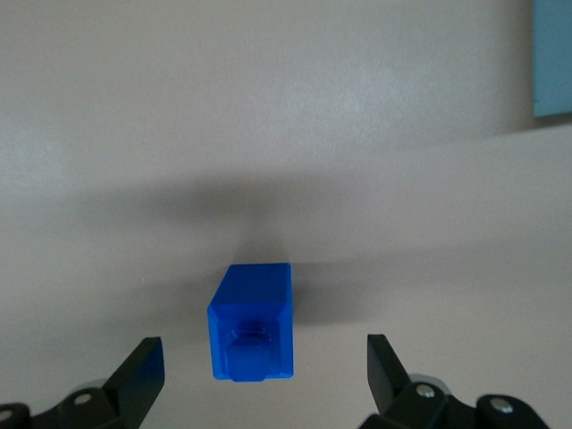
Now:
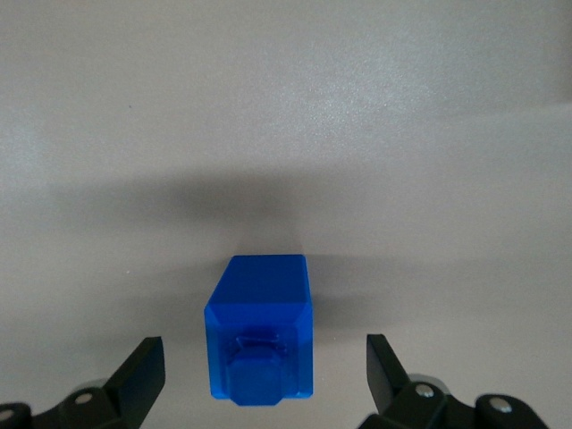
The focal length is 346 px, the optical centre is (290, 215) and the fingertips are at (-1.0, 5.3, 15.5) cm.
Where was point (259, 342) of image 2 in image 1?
[249, 334]
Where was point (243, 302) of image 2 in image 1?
[237, 303]
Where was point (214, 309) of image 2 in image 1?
[215, 309]
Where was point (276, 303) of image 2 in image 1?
[263, 303]
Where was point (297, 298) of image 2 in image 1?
[280, 299]
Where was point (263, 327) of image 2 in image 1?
[253, 322]
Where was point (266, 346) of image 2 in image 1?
[255, 336]
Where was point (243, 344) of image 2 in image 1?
[237, 335]
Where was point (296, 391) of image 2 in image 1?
[279, 372]
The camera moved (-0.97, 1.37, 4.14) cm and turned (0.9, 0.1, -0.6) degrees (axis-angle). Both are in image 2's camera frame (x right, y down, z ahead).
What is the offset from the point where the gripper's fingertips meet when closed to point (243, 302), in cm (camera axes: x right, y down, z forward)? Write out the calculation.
Match in image 1: (237, 303)
Lens distortion: small
Without the rotation = (237, 303) rotated by (-0.9, -0.1, 0.6) degrees = (235, 308)
Parallax in x = 235 − 243 = -8 px, too small to triangulate
Depth by eye ≈ 15.0 cm
Right of the camera = (x − centre x) × depth ÷ focal length = (243 − 290) × 15.0 ÷ 346 = -2.0 cm
Down from the camera = (y − centre y) × depth ÷ focal length = (302 − 215) × 15.0 ÷ 346 = 3.8 cm
From the fingertips = (right, down, depth) − fingertips = (-2.0, 3.8, 15.0) − (-1.0, 5.3, 15.5) = (-1.0, -1.5, -0.5) cm
Between the fingers? maybe
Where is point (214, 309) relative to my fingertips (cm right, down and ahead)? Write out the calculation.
Match in image 1: (215, 309)
Lens distortion: small
Without the rotation = (215, 309) rotated by (-0.9, -0.1, 0.6) degrees = (213, 314)
Parallax in y = 314 − 309 = 5 px, too small to triangulate
Depth by eye ≈ 14.7 cm
Right of the camera = (x − centre x) × depth ÷ focal length = (214 − 290) × 14.7 ÷ 346 = -3.2 cm
Down from the camera = (y − centre y) × depth ÷ focal length = (309 − 215) × 14.7 ÷ 346 = 4.0 cm
From the fingertips = (right, down, depth) − fingertips = (-3.2, 4.0, 14.7) − (-1.0, 5.3, 15.5) = (-2.2, -1.3, -0.8) cm
Between the fingers? maybe
